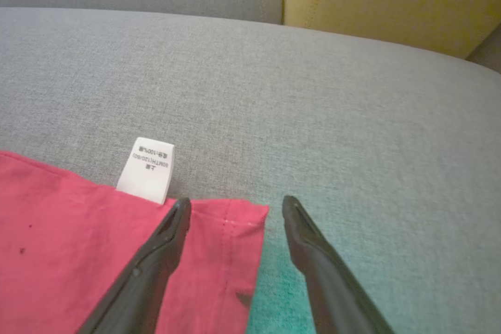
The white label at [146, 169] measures 26 millimetres across.
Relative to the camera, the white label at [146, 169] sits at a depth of 123 millimetres.
